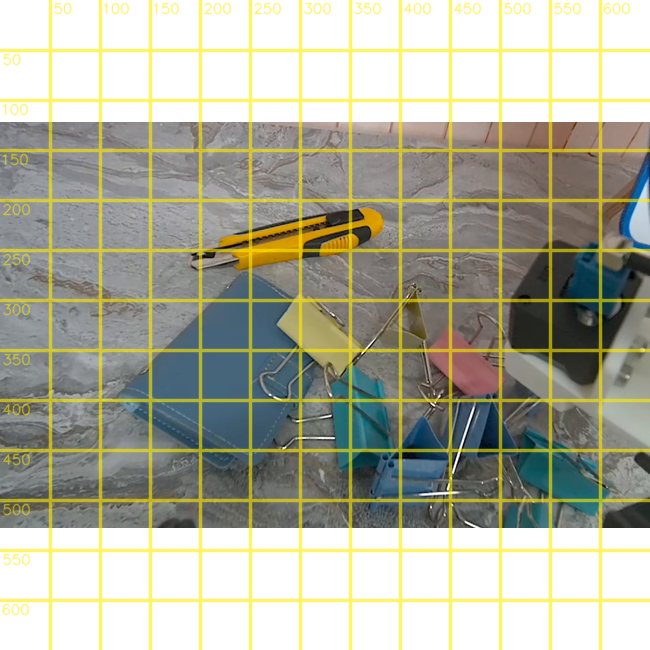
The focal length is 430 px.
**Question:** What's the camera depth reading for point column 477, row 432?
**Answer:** 21.9 cm.

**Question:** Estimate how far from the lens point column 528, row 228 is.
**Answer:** 40.4 cm.

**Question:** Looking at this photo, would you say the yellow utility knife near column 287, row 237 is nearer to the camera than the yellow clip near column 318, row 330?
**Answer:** No.

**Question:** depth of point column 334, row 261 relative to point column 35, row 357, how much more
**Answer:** 7.0 cm.

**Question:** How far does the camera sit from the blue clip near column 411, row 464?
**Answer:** 20.4 cm.

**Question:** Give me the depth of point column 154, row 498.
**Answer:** 23.5 cm.

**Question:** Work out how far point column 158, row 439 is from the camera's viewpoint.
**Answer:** 25.2 cm.

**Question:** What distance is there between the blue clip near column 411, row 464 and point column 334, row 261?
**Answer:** 18.1 cm.

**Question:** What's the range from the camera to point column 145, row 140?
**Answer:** 40.3 cm.

